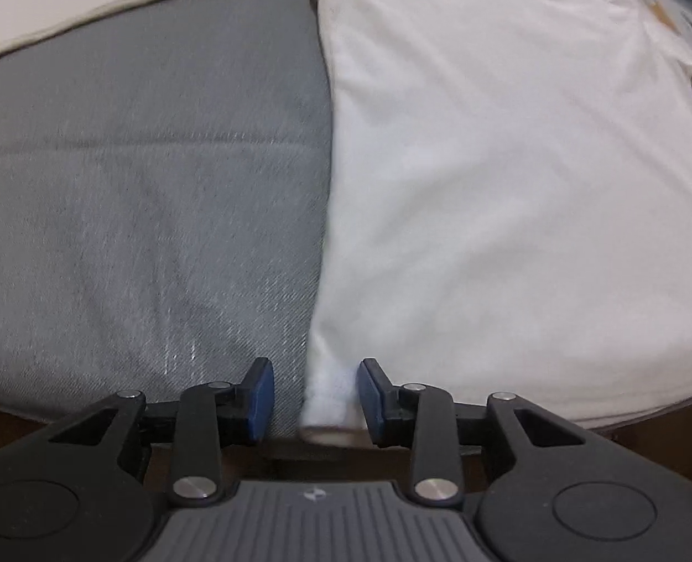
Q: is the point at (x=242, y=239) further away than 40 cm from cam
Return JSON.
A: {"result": false}
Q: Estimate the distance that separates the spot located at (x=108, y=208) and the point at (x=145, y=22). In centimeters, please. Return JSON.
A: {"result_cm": 16.6}
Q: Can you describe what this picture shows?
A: A dark two-fingered gripper is positioned at the near edge of a white piece of fabric that lies beside a grey fabric.
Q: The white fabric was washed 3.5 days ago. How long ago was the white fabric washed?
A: It was washed 3.5 days ago.
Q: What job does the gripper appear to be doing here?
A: It seems to be handling or folding a piece of cloth that is laid out flat.
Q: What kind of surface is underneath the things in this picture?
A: There is a brown surface, partly visible along the lower edge.
